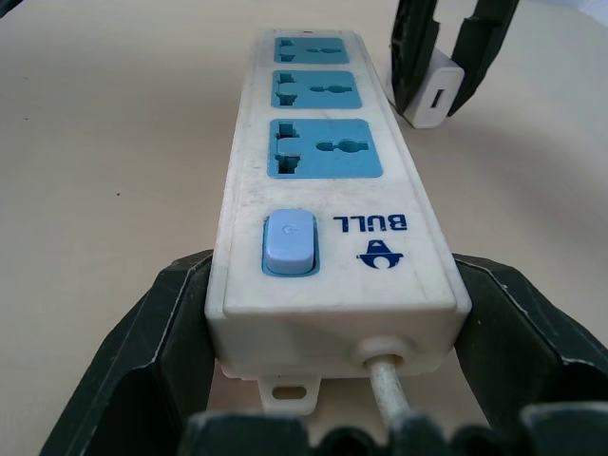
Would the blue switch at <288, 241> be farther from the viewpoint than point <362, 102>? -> Nope.
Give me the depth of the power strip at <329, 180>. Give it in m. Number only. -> 0.099
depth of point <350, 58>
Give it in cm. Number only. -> 16.0
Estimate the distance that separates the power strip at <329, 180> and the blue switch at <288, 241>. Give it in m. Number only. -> 0.028
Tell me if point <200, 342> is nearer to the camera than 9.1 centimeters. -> Yep.
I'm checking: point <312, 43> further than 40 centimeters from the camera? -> Nope.
